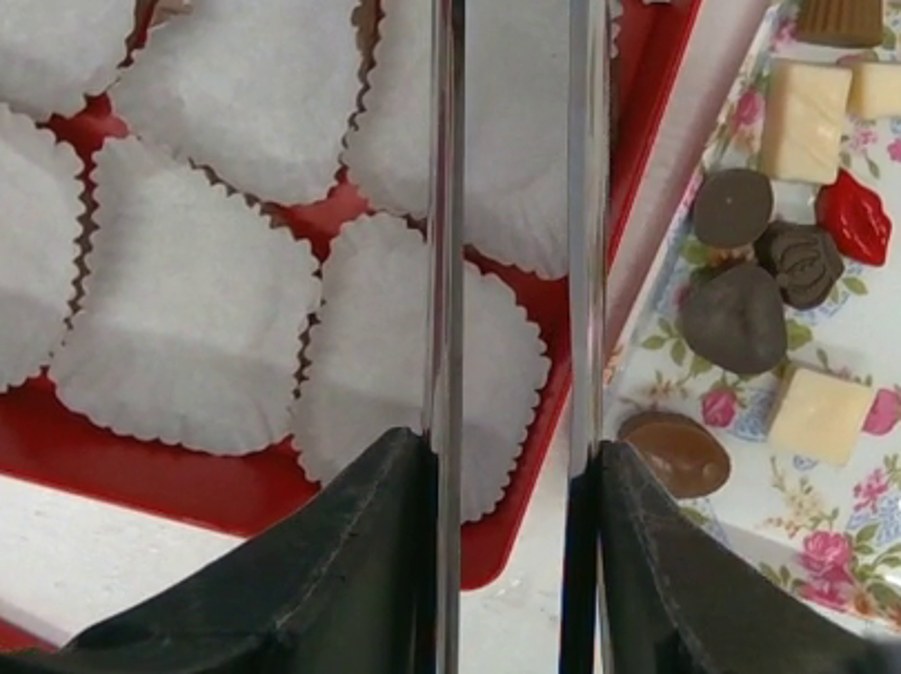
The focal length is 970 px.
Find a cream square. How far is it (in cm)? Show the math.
Location: (822, 412)
Edge pixels: (777, 404), (860, 429)
Size in pixels = sqrt((860 - 777)^2 + (429 - 404)^2) = 87 px
Physical size ≈ 2.8 cm
Distance from the camera = focal length * physical size / size in pixels = 970 * 2.8 / 87 = 31.2 cm
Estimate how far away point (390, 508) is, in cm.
11.0
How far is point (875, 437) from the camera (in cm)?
31.8
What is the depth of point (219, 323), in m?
0.289
